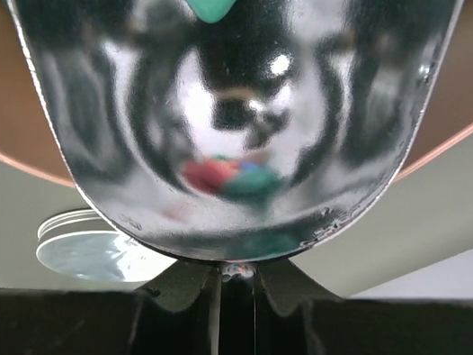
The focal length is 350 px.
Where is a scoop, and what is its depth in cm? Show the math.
Pixel: (236, 139)
Edge pixels: (236, 2), (236, 261)
Size in the image = 261 - 2 = 259 px
Real size: about 5.9 cm
Distance = focal length * real size / size in the image = 350 * 5.9 / 259 = 8.0 cm
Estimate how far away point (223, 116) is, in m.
0.075
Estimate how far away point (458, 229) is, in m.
0.240
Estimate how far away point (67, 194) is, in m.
0.165
